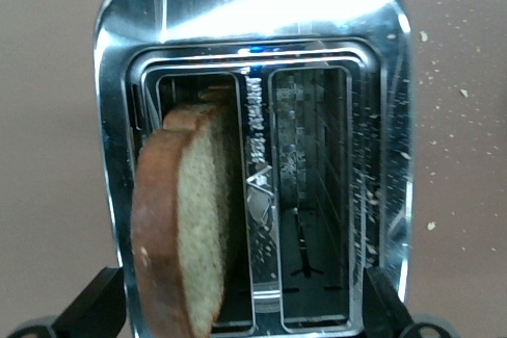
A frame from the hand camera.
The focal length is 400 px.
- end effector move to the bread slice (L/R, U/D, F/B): Left by 0.02 m, then up by 0.02 m, then forward by 0.00 m
